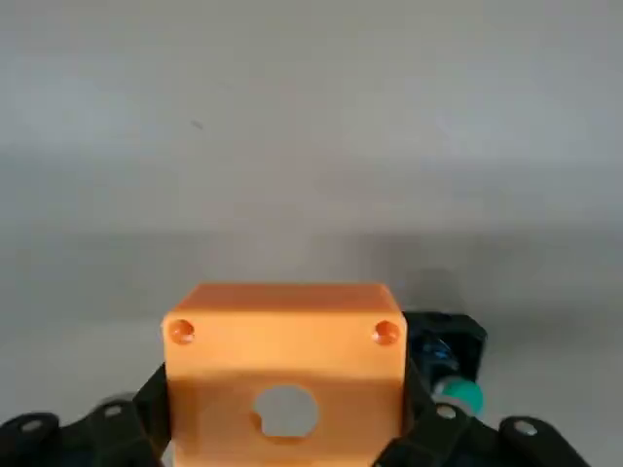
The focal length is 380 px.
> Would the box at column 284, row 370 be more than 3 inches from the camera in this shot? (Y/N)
Y
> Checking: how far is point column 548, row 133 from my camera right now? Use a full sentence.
Point column 548, row 133 appears at a camera distance of 12.8 inches.
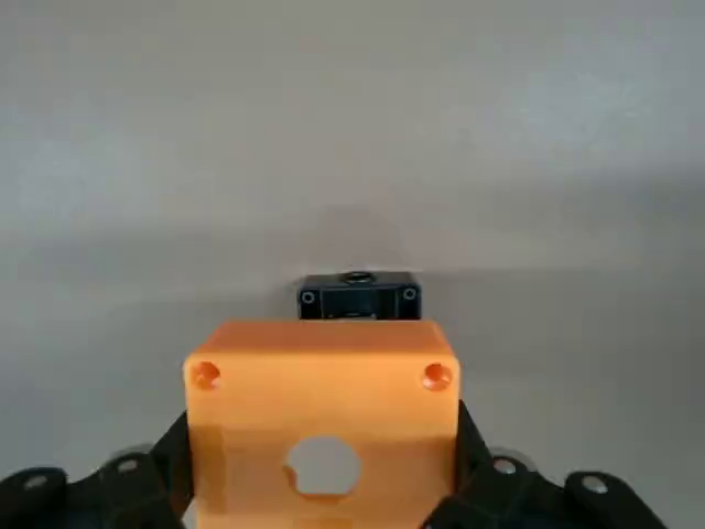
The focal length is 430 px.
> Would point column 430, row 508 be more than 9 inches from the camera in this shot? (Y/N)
N
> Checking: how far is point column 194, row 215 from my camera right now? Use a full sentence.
Point column 194, row 215 appears at a camera distance of 10.4 inches.
